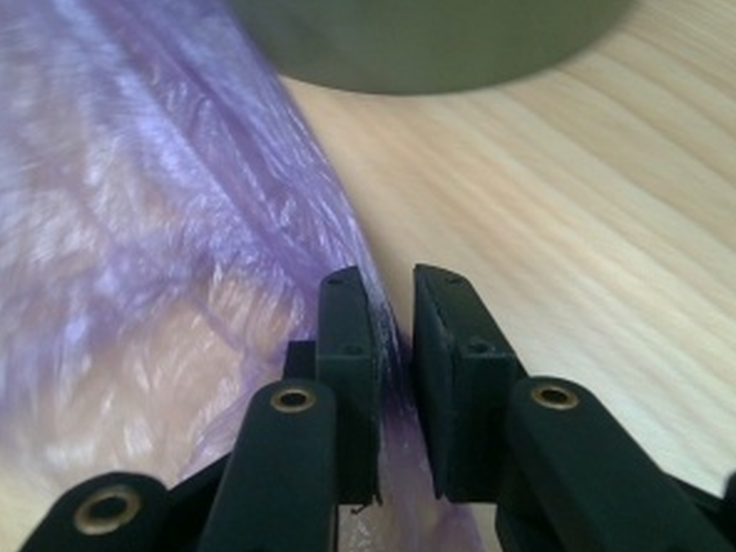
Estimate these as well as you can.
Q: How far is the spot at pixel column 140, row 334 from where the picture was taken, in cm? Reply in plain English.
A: Along the camera's viewing axis, the spot at pixel column 140, row 334 is 9.7 cm out.
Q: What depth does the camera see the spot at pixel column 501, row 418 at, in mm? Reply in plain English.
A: From the lens, the spot at pixel column 501, row 418 is about 73 mm away.
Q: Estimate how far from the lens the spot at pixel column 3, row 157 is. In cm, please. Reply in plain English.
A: The distance from the camera to the spot at pixel column 3, row 157 is 12.0 cm.
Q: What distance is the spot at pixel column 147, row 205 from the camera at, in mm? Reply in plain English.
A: Along the camera's viewing axis, the spot at pixel column 147, row 205 is 109 mm out.
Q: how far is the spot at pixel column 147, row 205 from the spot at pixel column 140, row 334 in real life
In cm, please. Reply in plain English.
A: The straight-line distance between the spot at pixel column 140, row 334 and the spot at pixel column 147, row 205 is 2.9 cm.
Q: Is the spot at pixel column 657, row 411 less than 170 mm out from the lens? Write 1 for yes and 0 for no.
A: 1
